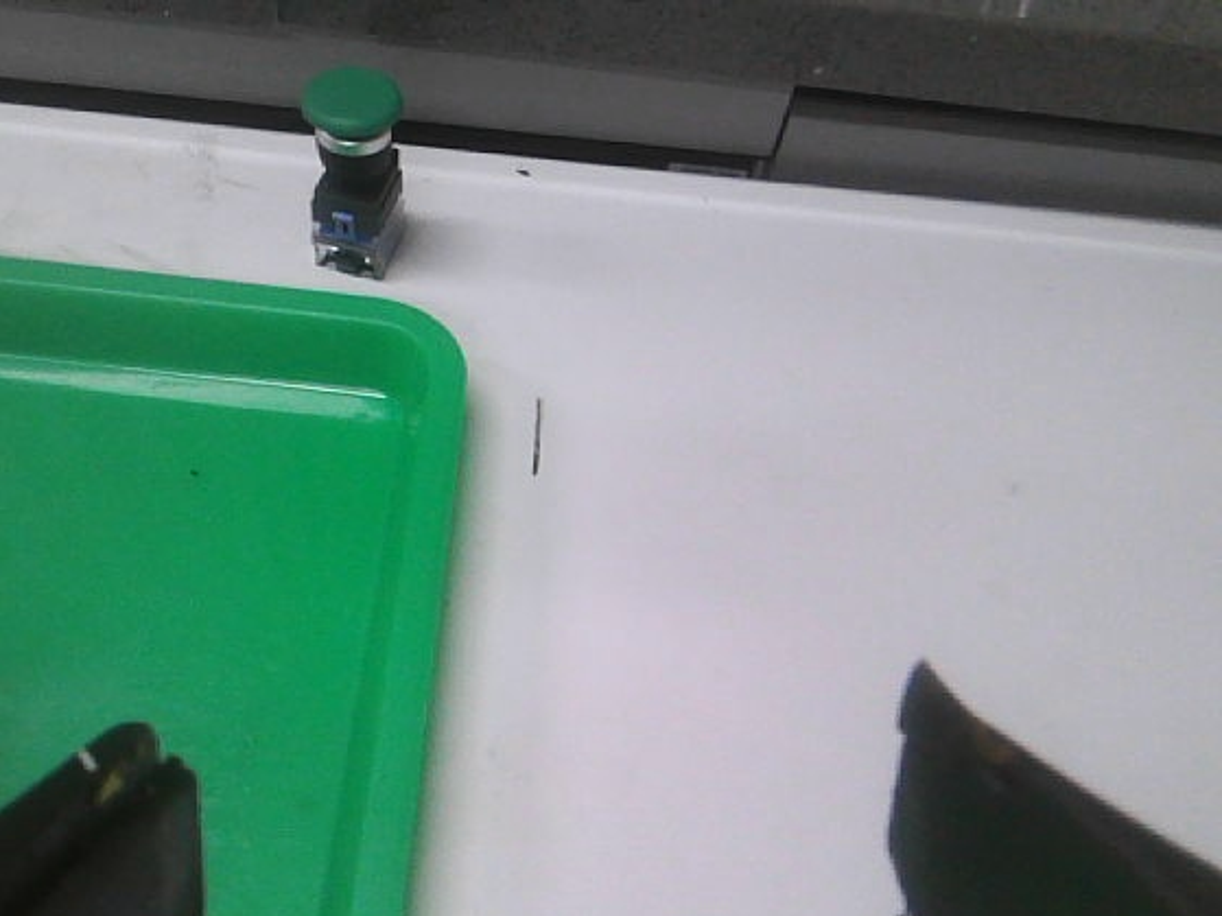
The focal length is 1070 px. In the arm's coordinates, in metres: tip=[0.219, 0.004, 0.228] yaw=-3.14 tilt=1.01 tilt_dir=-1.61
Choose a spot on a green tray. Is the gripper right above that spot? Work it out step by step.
Green tray: at (125, 497)
Spot straight below the gripper: below the picture
Error right in the picture ≈ -0.132 m
Error up in the picture ≈ 0.186 m
Picture right, in the arm's axes = (cos(yaw), sin(yaw)) = (cos(-3.14), sin(-3.14)) = (-1.000, -0.002)
Picture up, in the arm's axes = (-sin(yaw), cos(yaw)) = (0.002, -1.000)
Move = error right · picture right + error up · picture up = -0.132 · (-1.000, -0.002) + 0.186 · (0.002, -1.000) = (0.132, -0.186) m
New position = tip + move = (0.219, 0.004) + (0.132, -0.186) = (0.351, -0.182) m
Distance to move = √(0.132² + (-0.186)²) = 0.228 m
Lined up (within 0.02 m)? 0.228 ≥ 0.02, so no
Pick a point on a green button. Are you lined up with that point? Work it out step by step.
Green button: at (350, 99)
Spot straight below the gripper: below the picture
Error right in the picture ≈ -0.058 m
Error up in the picture ≈ 0.320 m
Picture right, in the arm's axes = (cos(yaw), sin(yaw)) = (cos(-3.14), sin(-3.14)) = (-1.000, -0.002)
Picture up, in the arm's axes = (-sin(yaw), cos(yaw)) = (0.002, -1.000)
Move = error right · picture right + error up · picture up = -0.058 · (-1.000, -0.002) + 0.320 · (0.002, -1.000) = (0.059, -0.320) m
New position = tip + move = (0.219, 0.004) + (0.059, -0.320) = (0.278, -0.316) m
Distance to move = √(0.059² + (-0.320)²) = 0.325 m
Lined up (within 0.02 m)? 0.325 ≥ 0.02, so no
